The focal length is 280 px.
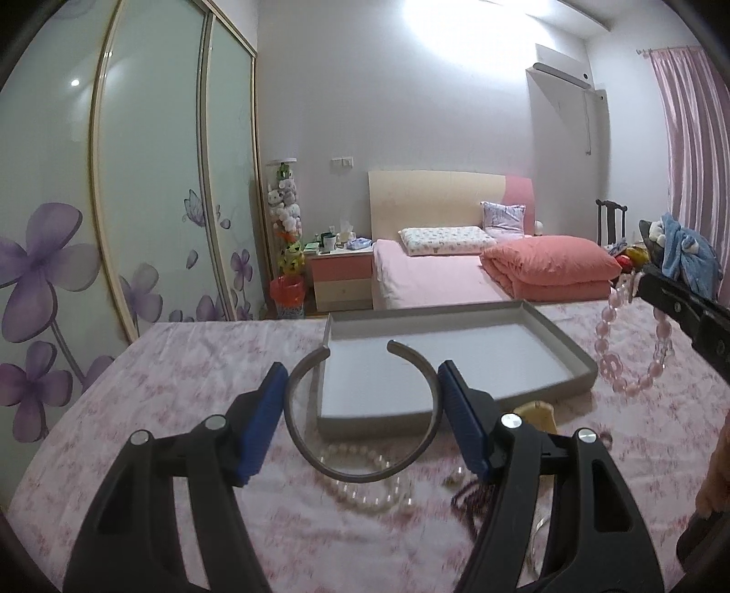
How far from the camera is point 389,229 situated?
6.996 feet

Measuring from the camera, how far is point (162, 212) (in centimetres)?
90.6

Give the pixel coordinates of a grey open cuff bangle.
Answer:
(301, 429)

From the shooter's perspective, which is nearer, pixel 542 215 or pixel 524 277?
pixel 524 277

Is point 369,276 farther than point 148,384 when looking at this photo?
Yes

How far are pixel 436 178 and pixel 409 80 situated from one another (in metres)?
0.879

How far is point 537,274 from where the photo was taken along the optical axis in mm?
1068

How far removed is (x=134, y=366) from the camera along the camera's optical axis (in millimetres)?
332

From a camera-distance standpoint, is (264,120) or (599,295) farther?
(264,120)

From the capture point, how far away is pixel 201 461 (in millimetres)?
53

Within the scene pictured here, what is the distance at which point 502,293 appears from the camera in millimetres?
1238

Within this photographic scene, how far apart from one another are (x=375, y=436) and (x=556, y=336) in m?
0.287

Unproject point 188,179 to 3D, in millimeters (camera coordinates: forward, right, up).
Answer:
(1080, -855, 572)

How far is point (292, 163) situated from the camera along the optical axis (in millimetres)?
1892

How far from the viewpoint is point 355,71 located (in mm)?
1697

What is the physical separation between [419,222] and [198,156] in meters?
1.632

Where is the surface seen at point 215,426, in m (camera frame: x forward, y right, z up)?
(0.067, -0.043, -0.038)

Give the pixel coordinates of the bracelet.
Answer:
[633, 346]

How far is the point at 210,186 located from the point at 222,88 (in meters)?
0.720
